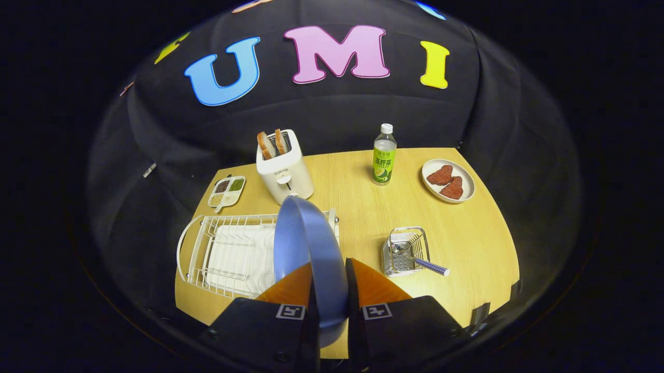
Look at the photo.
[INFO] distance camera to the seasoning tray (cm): 52.4
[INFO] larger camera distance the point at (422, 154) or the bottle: point at (422, 154)
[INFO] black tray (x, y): not in frame
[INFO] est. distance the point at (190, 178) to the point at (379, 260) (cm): 98.4
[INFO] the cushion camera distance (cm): not visible
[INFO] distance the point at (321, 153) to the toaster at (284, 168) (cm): 36.6
